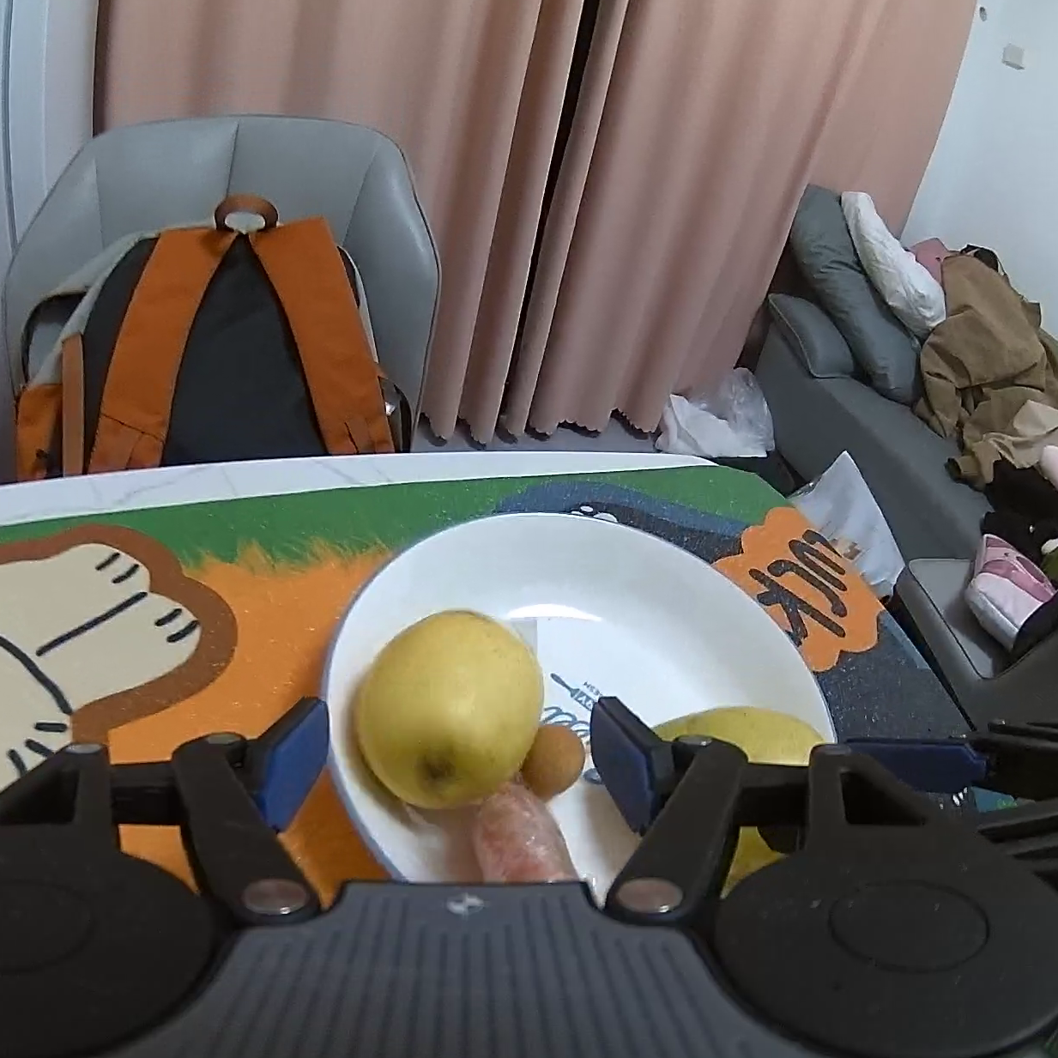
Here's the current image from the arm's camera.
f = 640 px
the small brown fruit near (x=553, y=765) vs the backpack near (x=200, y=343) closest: small brown fruit
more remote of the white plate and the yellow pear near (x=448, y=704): white plate
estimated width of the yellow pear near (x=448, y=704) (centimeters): 5.7
